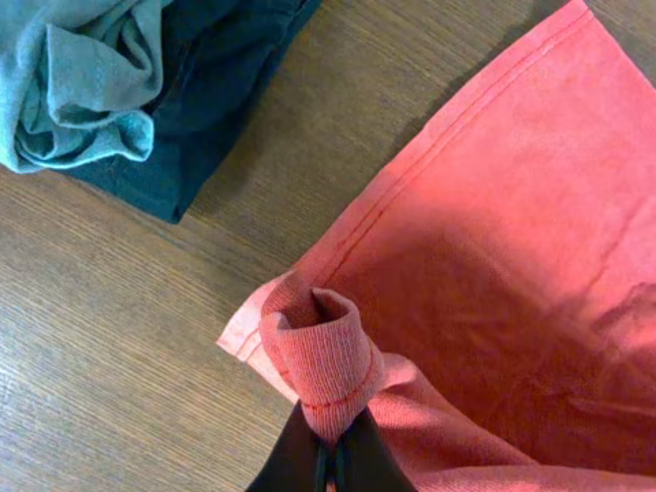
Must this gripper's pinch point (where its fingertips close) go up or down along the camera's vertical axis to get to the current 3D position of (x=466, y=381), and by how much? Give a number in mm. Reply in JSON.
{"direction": "down", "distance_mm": 48}

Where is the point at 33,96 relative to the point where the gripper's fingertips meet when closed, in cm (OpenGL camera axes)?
(-10.8, 8.9, -6.8)

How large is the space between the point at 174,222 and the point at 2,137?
0.09m

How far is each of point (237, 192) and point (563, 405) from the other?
0.24 meters

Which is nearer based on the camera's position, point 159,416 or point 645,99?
point 159,416

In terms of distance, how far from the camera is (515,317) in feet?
0.89

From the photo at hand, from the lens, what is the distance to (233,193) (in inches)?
10.28

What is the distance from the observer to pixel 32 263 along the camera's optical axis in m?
0.25

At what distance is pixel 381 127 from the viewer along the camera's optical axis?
0.27m

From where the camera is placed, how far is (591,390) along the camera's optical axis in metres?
0.27

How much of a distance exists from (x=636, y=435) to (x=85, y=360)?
33.6 cm

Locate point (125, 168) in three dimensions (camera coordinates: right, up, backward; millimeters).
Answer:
(-96, 37, -212)

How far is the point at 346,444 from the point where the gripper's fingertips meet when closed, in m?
0.03

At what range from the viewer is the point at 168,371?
25.4 centimetres

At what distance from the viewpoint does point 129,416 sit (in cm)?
25.1

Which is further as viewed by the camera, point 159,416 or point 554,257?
point 554,257

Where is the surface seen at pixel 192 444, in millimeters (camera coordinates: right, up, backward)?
(-78, -114, -253)

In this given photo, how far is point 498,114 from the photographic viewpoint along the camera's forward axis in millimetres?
274

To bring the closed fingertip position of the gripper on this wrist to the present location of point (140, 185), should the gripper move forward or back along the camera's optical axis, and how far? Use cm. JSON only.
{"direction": "forward", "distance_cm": 12.2}

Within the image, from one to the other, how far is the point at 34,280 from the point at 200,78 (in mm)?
146

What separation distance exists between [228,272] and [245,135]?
0.266ft

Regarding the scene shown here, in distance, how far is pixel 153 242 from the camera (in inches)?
10.07

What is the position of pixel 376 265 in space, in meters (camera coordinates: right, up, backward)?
(0.029, -0.012, -0.262)

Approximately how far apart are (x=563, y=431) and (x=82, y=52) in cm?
31.6

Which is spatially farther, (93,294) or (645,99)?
(645,99)
